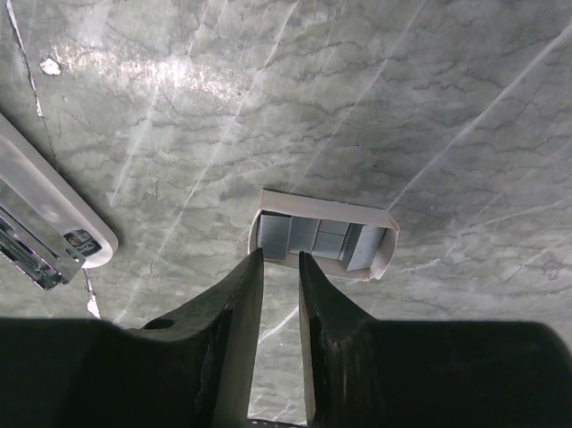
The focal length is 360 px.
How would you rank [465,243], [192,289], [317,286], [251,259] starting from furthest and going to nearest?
[192,289] > [465,243] > [251,259] > [317,286]

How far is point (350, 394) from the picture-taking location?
3.0cm

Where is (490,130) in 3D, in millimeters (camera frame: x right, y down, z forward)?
(75, -31, 128)

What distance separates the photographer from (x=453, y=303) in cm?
18.4

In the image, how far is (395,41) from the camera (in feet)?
0.37

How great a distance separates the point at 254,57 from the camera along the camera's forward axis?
0.392 ft

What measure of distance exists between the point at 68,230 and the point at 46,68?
70 millimetres

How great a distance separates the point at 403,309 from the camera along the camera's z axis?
190 millimetres

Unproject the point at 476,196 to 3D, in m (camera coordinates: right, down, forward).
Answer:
(0.079, -0.007, 0.145)

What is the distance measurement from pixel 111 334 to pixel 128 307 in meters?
0.19

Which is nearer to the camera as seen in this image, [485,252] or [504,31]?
[504,31]

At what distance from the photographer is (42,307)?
213mm

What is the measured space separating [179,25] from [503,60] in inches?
4.19

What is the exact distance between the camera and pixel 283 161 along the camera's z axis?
0.14 metres

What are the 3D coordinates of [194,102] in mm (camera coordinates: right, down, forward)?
(-34, -41, 130)

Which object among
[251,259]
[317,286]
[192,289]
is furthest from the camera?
[192,289]

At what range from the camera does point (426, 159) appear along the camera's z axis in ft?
0.45

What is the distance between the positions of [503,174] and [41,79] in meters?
0.18

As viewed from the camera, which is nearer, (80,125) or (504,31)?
(504,31)

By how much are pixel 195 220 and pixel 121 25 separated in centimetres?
8.2

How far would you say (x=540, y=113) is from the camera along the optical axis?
4.83 inches

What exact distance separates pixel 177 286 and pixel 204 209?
0.189 ft

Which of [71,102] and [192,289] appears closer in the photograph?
[71,102]
